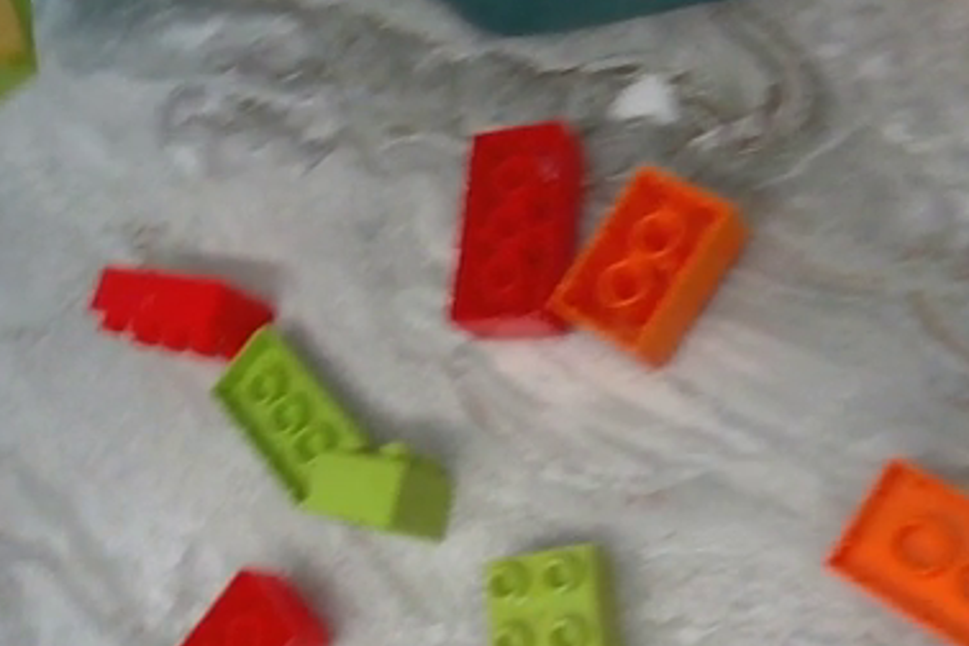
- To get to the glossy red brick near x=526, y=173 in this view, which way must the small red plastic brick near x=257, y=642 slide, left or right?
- right
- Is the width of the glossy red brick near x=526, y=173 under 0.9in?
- no
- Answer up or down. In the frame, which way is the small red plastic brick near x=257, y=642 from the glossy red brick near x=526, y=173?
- down
